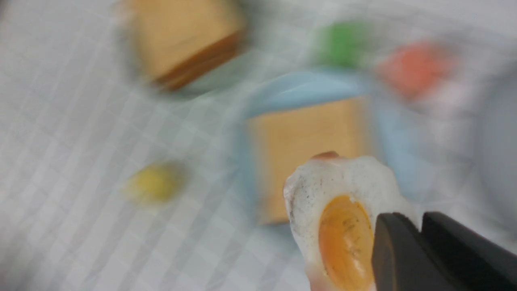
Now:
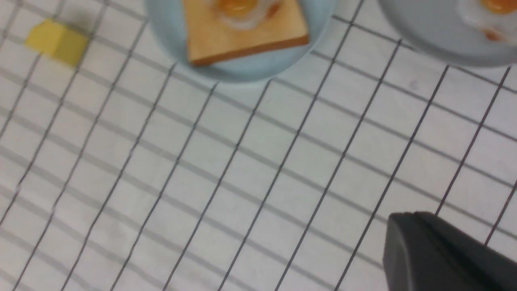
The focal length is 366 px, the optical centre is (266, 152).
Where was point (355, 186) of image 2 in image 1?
out of view
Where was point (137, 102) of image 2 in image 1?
[213, 248]
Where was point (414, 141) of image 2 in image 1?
out of view
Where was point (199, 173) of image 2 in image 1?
out of view
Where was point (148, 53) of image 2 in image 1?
[228, 203]
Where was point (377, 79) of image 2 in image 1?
hidden
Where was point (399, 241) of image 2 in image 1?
on the gripper
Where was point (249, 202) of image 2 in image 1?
out of view
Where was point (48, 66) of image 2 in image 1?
[147, 200]
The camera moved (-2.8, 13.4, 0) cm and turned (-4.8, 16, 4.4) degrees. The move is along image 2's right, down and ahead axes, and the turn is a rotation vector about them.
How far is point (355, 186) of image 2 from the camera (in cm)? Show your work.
Match in image 1: out of view, so can't triangulate
Depth ≈ 34.5 cm
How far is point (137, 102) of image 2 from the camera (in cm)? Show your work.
Match in image 1: (213, 248)
Lens distortion: small
Corrected for the turn = (213, 248) rotated by (4.8, -16, -4.4) degrees = (111, 230)
Shift in y = 230 − 102 = 128 px
Pixels from centre = 230 − 152 = 78 px
Depth = (focal length × move down − pixels from centre × move ahead) ÷ shift = (366 × 13.4 − 78 × 0) ÷ 128 = (4904.4 − 0) ÷ 128 = 4904.4 ÷ 128 = 38.3 cm
